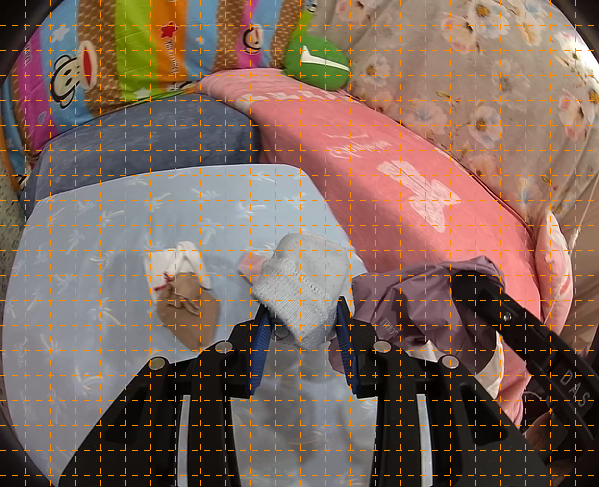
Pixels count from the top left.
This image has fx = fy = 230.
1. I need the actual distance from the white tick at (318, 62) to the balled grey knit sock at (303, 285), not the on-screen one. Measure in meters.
1.189 metres
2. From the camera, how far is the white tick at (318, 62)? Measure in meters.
0.872 metres or so.
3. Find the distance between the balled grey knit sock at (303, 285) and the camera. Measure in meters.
About 0.119 metres from the camera.
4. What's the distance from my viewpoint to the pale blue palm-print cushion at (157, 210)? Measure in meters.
Somewhere near 0.319 metres.
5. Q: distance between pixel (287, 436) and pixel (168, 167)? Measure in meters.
~0.613 metres
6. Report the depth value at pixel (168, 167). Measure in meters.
About 0.497 metres from the camera.
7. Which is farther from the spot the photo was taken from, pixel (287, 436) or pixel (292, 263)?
pixel (287, 436)
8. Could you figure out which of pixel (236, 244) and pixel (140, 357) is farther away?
Farther: pixel (236, 244)
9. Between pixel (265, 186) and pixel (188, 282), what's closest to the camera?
That would be pixel (188, 282).
